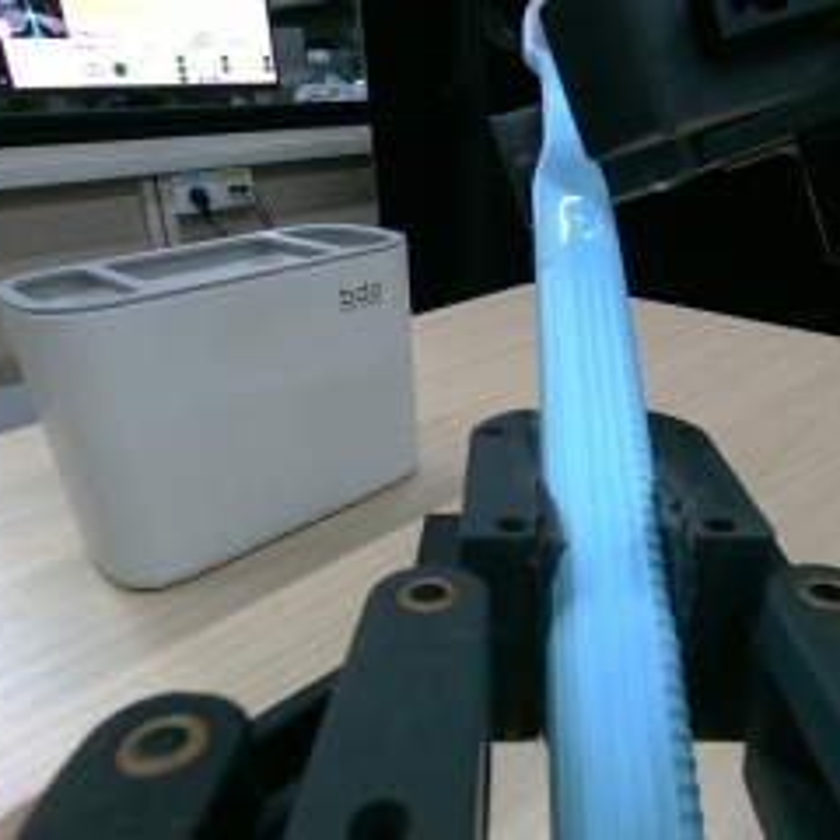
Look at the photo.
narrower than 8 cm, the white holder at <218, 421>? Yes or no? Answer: No
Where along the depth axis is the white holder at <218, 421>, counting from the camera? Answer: Approximately 0.278 m
